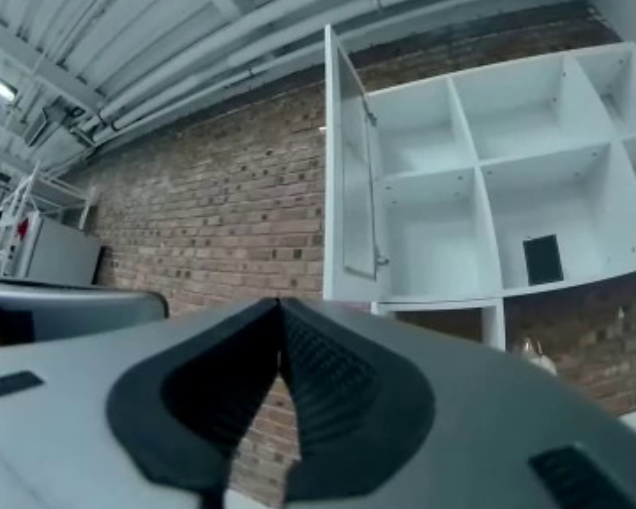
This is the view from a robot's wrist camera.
> The point at (391, 191) is how far from the camera?
a: 1.2 ft b: 2.5 ft
b
> Estimate the camera's range to the point at (292, 92).
a: 4.4 ft b: 8.9 ft
a
> Need depth of the point at (204, 156) from the camera.
a: 2.7 ft b: 5.0 ft
b
> Tell me how far into the scene the point at (499, 7) sits, measured from the camera.
a: 2.8 ft b: 1.4 ft
a
> The point at (196, 303) is how far from the camera?
a: 1.2 ft b: 2.2 ft c: 4.2 ft d: 0.6 ft
c
> Roughly how far is the point at (514, 189) from the point at (391, 191) in the actual scene?
a: 0.9 ft b: 1.4 ft c: 2.0 ft d: 2.9 ft
b
